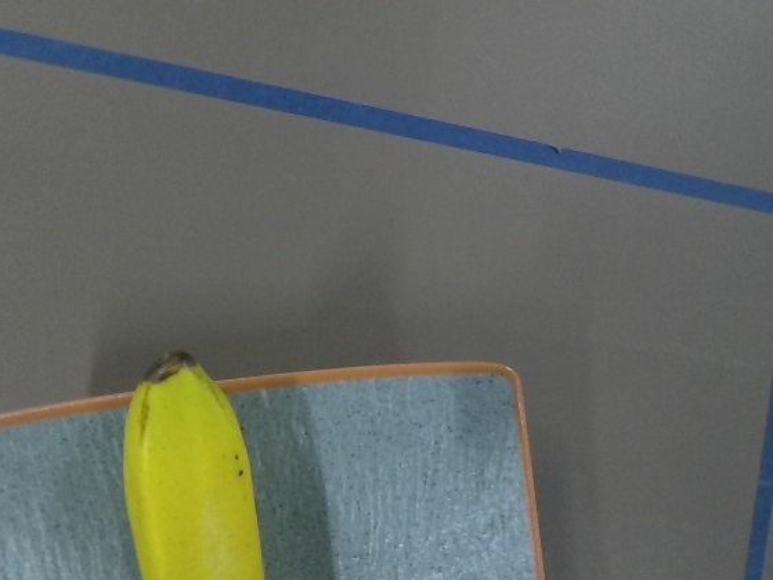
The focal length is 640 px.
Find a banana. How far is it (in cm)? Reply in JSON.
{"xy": [187, 464], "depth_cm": 18.6}
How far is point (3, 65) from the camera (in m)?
0.250
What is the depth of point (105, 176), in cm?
25.8
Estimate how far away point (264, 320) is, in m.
0.272
